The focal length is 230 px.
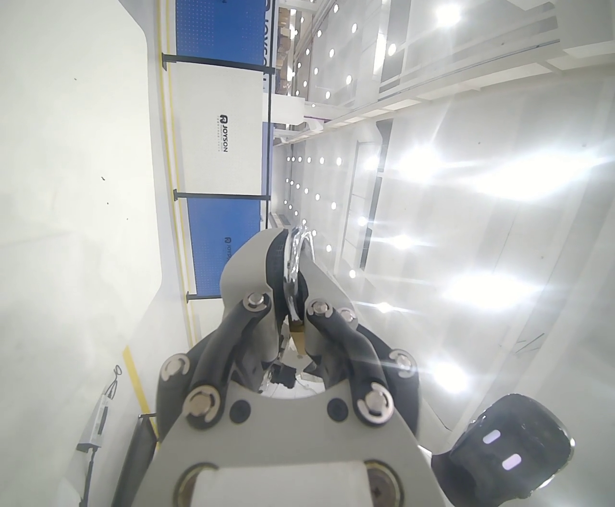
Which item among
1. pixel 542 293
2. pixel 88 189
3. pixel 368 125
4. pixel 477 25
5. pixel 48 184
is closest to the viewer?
pixel 48 184

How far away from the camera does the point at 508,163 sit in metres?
2.343

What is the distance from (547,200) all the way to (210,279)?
398.0 centimetres

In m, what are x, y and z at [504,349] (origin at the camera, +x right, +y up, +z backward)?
(2.261, -1.053, -2.384)

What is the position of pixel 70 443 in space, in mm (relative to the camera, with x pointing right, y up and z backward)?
(-290, -242, -256)

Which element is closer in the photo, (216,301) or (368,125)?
(216,301)

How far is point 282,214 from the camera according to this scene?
25.058 feet

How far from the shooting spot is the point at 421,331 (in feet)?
11.022

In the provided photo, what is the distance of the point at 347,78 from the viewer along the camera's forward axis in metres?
5.124

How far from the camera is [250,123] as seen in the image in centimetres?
264.6

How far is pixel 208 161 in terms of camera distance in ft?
8.963

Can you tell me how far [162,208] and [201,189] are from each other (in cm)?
52.3

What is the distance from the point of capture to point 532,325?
2.160 m

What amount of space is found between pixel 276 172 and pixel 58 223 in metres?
7.427

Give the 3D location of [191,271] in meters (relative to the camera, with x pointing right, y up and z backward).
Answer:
(-1.505, -0.252, -3.221)

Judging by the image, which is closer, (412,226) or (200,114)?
(200,114)

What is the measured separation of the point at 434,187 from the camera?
317.0 cm

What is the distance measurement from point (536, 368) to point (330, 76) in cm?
680.0

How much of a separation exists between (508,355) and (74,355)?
11.287 feet

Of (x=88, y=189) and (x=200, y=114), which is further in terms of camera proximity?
(x=200, y=114)

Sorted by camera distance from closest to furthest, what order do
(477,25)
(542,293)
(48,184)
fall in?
(48,184) < (542,293) < (477,25)

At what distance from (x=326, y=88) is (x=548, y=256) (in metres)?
5.859

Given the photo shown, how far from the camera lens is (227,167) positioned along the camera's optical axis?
2789mm
